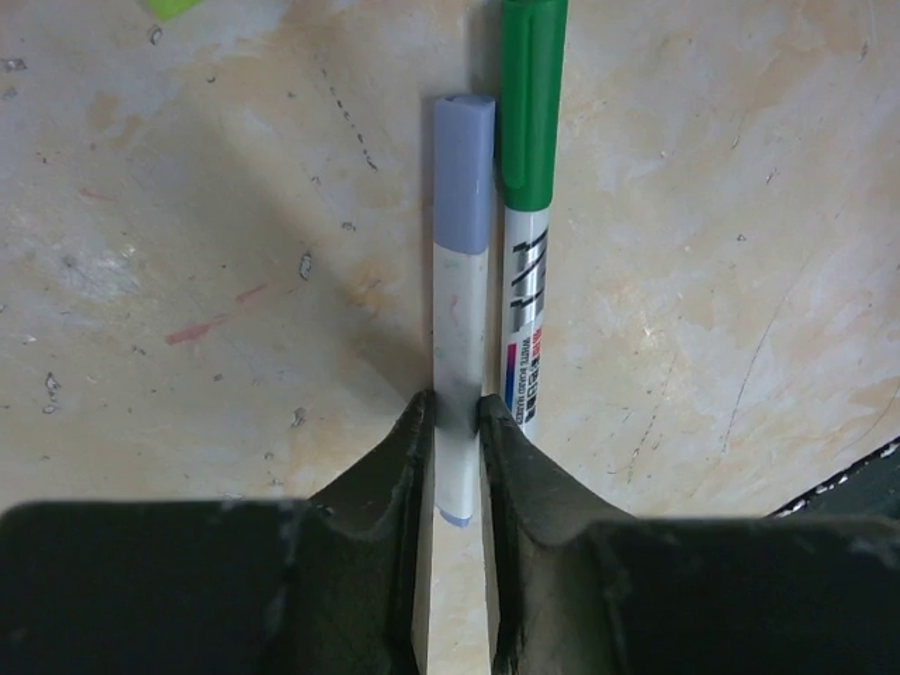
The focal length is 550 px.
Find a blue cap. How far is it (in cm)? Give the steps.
Pixel: (464, 118)
Opposite edges: (463, 252), (465, 96)
Span in the image = sqrt((465 - 463)^2 + (252 - 96)^2) = 156 px
True span ≈ 3.2 cm
Depth = focal length * true span / span in the image = 550 * 3.2 / 156 = 11.3 cm
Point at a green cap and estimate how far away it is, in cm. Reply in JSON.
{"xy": [532, 21], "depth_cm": 9.8}
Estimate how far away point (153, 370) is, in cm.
12.4
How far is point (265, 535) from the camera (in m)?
0.03
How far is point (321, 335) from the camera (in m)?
0.13
